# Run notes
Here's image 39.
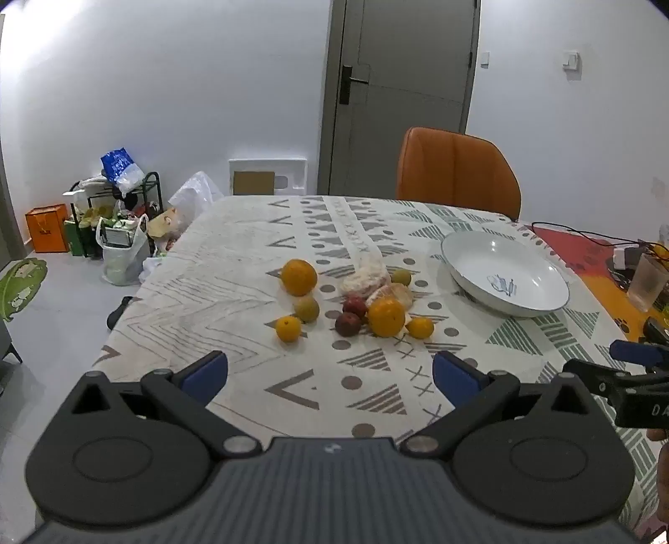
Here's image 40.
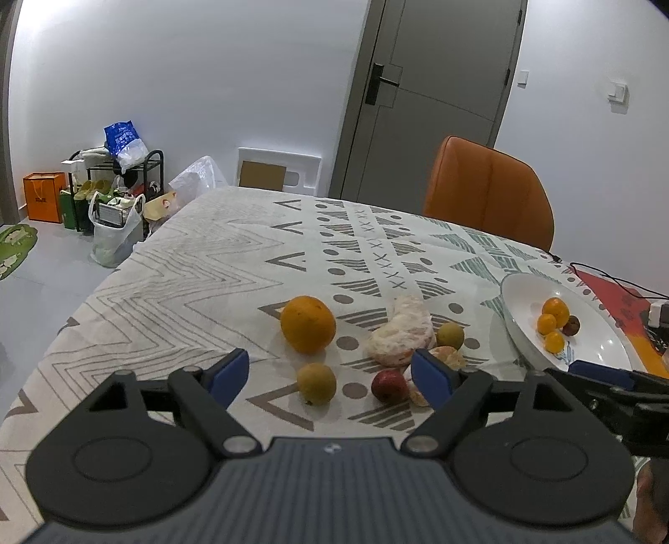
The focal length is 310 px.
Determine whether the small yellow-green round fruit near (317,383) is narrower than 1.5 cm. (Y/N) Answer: N
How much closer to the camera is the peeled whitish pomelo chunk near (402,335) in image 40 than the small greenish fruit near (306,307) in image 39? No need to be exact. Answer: 7 cm
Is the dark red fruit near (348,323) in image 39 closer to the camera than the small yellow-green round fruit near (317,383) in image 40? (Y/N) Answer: N
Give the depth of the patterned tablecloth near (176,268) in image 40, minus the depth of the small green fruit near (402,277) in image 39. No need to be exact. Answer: -10 cm
